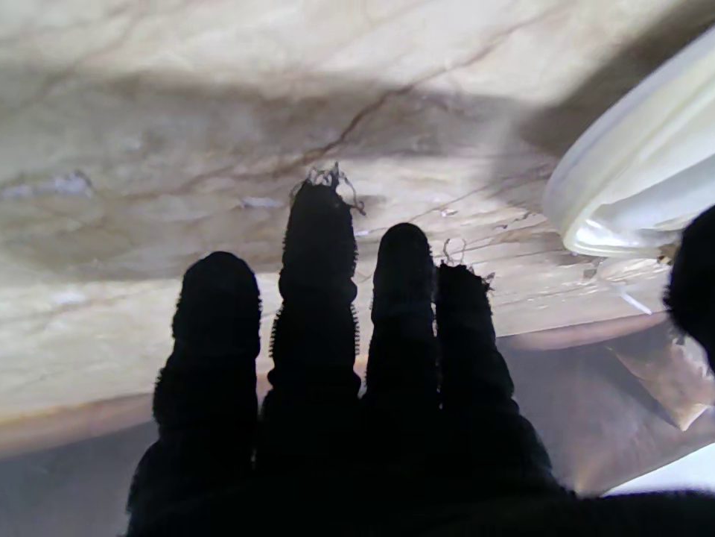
How much farther into the scene does the spot at (669, 348) lie than the spot at (109, 72) in mm? Number only.
628

Distance between the spot at (4, 356) and the spot at (490, 195) please
Use mm. Number only.
254

ok so the spot at (118, 318) and the spot at (258, 36), which one is further away from the camera in this shot
spot at (118, 318)

What's the camera depth reading for the spot at (125, 327) in mm? Number only.
211

Work out how far the spot at (4, 356) is from the camera's viewpoint. Use mm. Number only.
218

is the camera less than 300 millimetres away from the spot at (490, 195)
yes

How distant is the spot at (118, 318) from the spot at (258, 36) in mm? Number only.
168

